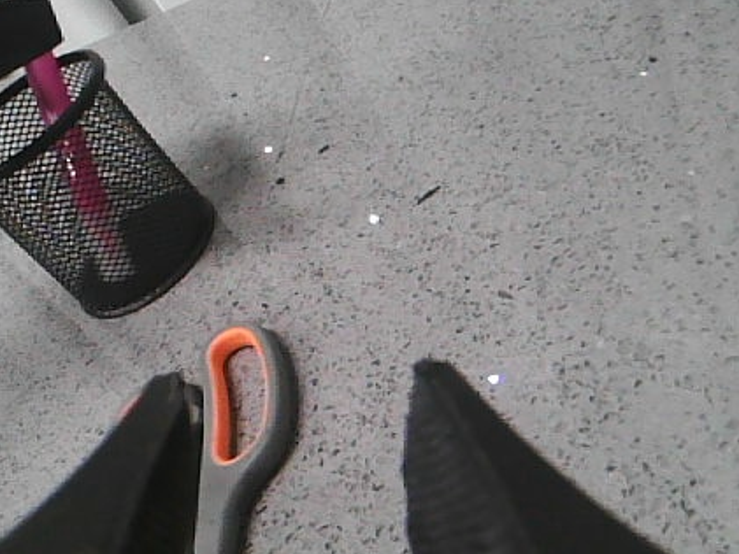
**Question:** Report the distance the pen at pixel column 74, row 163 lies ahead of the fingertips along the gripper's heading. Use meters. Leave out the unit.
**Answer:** 0.259

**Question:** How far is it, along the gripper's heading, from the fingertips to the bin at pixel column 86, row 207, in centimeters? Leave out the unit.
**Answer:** 26.3

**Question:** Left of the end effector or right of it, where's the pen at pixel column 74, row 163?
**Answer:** left

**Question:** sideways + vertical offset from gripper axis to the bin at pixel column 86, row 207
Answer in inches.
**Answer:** left 3.7 and down 2.7

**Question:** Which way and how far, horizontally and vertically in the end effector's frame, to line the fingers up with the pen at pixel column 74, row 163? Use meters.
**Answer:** left 0.096 and down 0.046

